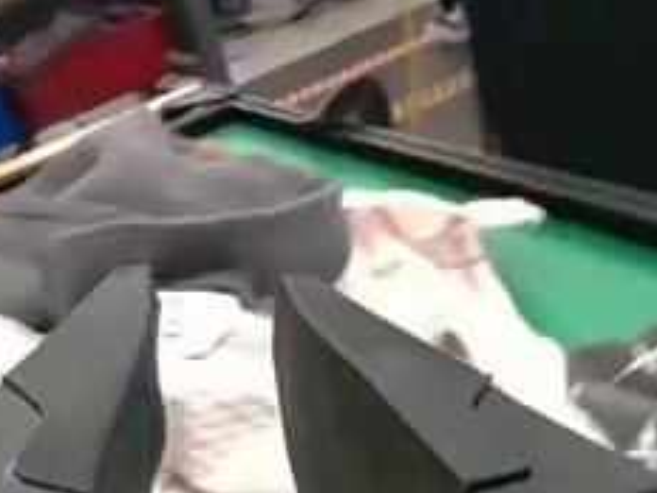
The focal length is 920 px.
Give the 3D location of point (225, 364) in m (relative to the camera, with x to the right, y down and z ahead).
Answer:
(-0.035, 0.038, 0.307)

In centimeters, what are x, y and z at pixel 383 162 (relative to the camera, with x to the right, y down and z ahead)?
(3.6, -6.0, 67.0)

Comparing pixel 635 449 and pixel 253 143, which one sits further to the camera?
pixel 253 143

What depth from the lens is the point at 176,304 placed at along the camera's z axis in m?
0.331

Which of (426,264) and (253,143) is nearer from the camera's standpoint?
(426,264)

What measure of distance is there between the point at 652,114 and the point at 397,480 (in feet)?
6.811

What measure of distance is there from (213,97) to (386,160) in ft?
0.850

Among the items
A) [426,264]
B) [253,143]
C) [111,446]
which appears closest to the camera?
[111,446]

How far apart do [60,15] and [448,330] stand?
2747 millimetres

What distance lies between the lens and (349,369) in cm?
8.5

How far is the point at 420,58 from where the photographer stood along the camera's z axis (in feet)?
11.980

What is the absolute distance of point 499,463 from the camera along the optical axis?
6.7cm

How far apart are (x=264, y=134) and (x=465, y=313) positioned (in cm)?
40.3

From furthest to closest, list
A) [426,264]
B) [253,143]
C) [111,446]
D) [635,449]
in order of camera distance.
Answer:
[253,143]
[426,264]
[635,449]
[111,446]

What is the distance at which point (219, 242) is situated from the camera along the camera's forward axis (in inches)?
14.49

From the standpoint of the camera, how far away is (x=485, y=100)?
81.03 inches

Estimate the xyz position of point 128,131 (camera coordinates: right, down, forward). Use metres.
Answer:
(-0.104, -0.060, 0.471)

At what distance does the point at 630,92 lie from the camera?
6.585ft

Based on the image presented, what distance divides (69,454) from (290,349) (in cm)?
4.4

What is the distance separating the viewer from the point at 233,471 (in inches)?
11.26

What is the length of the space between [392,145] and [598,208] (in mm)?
180

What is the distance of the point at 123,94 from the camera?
2793 millimetres
